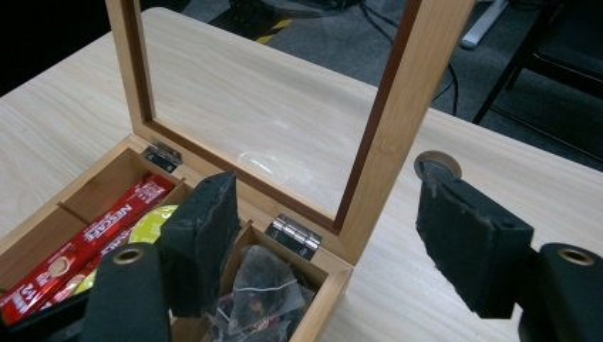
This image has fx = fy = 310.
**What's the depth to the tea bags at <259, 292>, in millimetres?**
Approximately 201 millimetres.

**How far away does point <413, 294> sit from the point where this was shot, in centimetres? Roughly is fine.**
Approximately 26 centimetres.

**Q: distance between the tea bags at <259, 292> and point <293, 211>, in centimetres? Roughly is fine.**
Approximately 6 centimetres.

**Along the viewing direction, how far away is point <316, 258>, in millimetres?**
Approximately 210 millimetres.

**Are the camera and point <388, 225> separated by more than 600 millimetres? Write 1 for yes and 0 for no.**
0

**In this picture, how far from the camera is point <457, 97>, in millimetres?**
Approximately 1273 millimetres.

